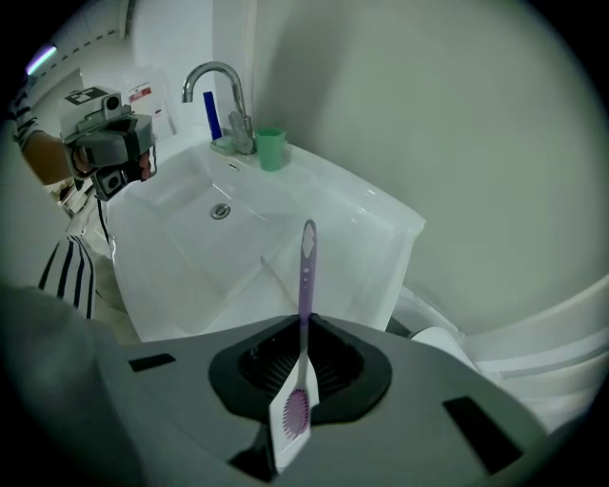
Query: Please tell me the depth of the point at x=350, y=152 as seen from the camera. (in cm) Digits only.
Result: 38.6
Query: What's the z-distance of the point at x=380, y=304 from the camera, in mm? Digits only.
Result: 202
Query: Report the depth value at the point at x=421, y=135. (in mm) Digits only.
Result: 239
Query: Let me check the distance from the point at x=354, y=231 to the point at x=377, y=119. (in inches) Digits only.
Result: 12.0
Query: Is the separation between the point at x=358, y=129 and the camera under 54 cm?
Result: Yes
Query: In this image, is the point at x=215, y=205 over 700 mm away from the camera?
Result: No
